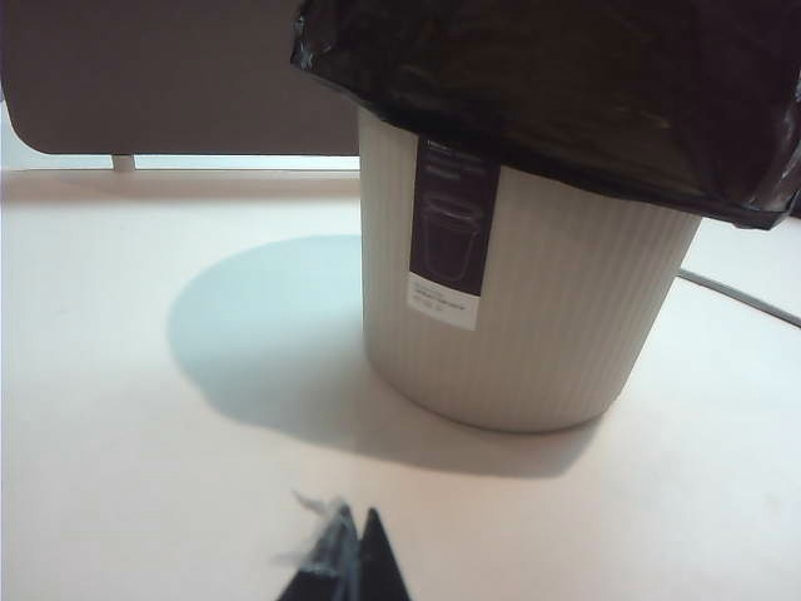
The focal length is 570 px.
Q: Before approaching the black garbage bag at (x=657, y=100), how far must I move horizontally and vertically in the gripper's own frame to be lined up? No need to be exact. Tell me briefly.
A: It's 10 cm to the right and 4 cm up.
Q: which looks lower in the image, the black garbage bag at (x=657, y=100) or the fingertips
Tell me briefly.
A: In the image, the fingertips appear lower than the black garbage bag at (x=657, y=100).
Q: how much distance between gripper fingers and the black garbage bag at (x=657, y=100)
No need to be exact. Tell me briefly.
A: About 19 cm straight-line.
